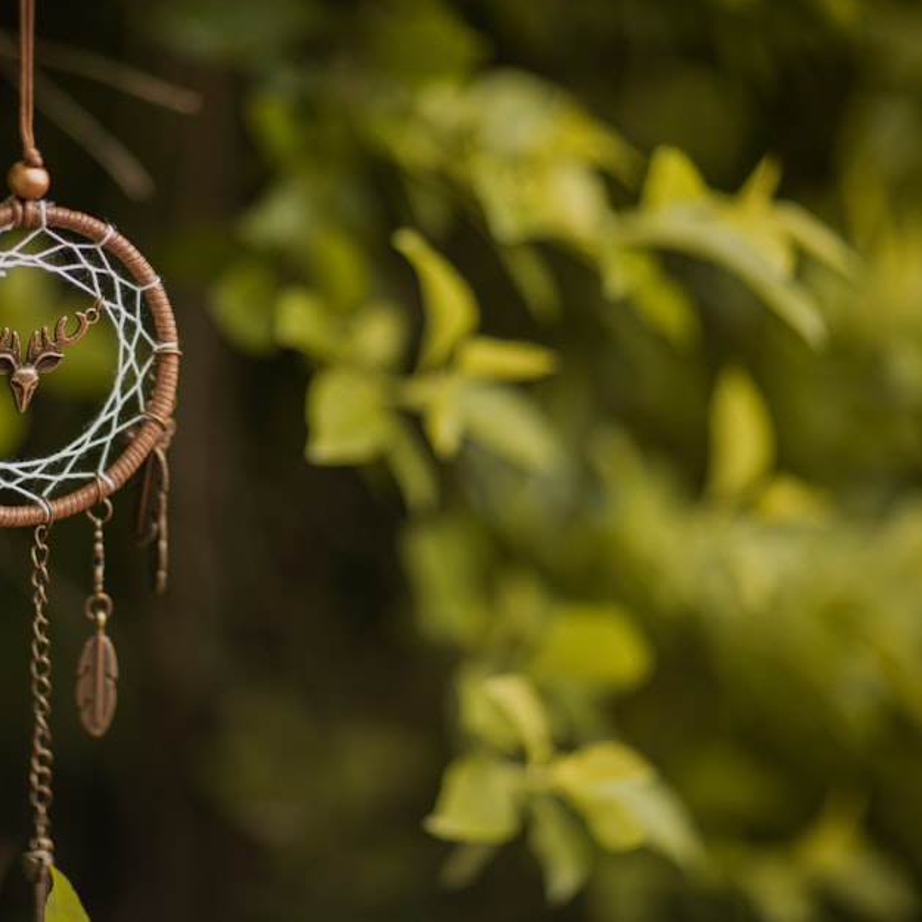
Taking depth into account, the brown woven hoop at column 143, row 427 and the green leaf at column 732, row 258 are 173 millimeters apart.
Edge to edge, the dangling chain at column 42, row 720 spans 4 millimeters.
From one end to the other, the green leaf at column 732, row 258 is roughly 57 millimeters.
